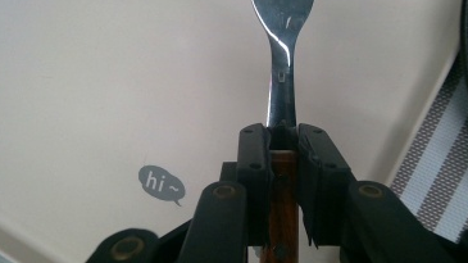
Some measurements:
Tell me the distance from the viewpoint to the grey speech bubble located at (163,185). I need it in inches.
Approximately 6.7 inches.
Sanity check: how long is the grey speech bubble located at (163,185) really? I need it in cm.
Approximately 3.2 centimeters.
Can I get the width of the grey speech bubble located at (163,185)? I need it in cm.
Approximately 1.8 centimeters.
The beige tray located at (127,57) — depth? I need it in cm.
Approximately 17.6 centimeters.
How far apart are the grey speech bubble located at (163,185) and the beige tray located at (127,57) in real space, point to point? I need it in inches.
Approximately 3.3 inches.
